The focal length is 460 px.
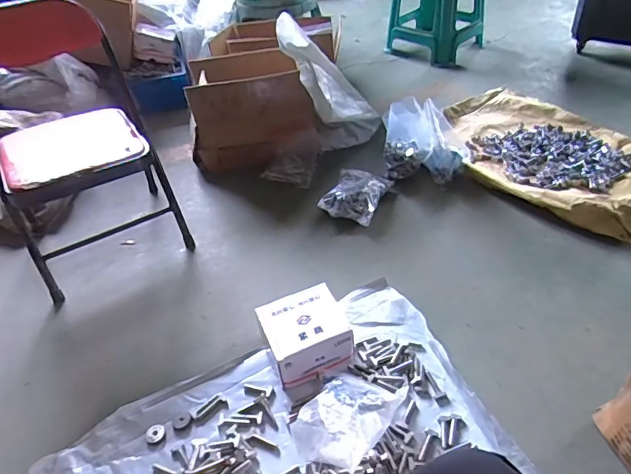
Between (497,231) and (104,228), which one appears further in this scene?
(104,228)

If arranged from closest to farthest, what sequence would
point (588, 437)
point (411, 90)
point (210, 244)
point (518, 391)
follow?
1. point (588, 437)
2. point (518, 391)
3. point (210, 244)
4. point (411, 90)

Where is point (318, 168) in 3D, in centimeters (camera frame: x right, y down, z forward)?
(1.1, -21.3, 142.3)

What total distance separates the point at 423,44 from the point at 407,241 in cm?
122.0

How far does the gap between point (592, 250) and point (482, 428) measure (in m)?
0.559

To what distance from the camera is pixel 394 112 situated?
1.201m

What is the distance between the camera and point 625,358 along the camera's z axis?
2.498ft

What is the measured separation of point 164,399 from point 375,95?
4.890ft

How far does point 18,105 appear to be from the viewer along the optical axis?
1.537 m

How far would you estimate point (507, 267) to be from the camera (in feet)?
3.293

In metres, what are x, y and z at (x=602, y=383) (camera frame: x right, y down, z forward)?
(0.484, 0.246, 0.744)

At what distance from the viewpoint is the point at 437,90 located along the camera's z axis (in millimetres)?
1785

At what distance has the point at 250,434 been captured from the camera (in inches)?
29.87

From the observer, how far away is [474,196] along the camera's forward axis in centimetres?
125.5

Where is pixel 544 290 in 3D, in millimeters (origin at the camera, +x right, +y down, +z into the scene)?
(491, 114, 951)

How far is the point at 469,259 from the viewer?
3.387 feet

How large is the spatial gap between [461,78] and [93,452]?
1.715 m

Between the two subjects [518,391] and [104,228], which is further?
[104,228]

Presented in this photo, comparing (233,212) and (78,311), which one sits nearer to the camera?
(78,311)

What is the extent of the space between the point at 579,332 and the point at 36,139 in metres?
1.197

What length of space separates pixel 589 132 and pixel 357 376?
3.582 ft

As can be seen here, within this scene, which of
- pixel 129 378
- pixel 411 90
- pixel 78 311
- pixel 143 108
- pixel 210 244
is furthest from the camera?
pixel 411 90

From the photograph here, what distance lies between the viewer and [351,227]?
3.827ft
